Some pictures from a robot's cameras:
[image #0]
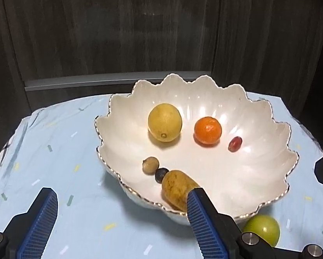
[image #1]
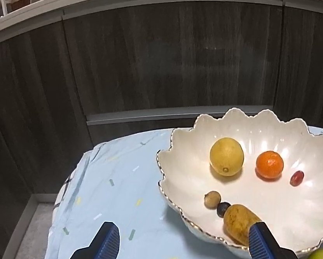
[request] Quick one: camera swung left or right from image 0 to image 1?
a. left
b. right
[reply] a
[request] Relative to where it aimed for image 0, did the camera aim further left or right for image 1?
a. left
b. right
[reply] a
